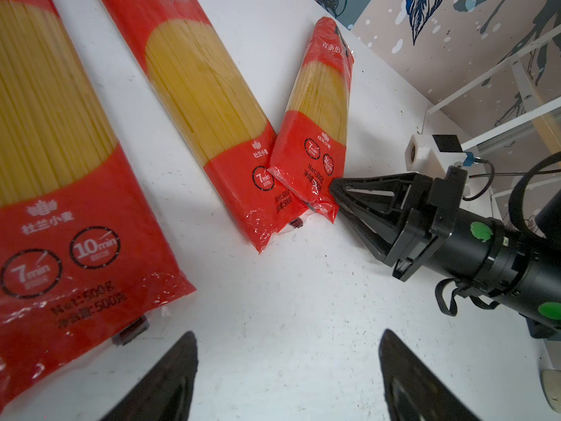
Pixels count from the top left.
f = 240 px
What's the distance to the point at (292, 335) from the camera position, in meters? Measured from the camera, the point at (292, 335) is 0.20 meters away.
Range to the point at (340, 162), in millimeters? The point at (340, 162) has a depth from the camera of 253 millimeters.
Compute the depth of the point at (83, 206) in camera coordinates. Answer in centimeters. The camera sees the point at (83, 206) at a depth of 13 centimeters.
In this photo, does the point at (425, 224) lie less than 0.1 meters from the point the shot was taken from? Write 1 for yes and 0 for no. 0
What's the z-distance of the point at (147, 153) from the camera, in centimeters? The distance between the lens and the point at (147, 153) is 18 centimeters.
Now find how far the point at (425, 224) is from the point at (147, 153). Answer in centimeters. A string stretched from the point at (147, 153) to the point at (425, 224) would measure 22 centimeters.
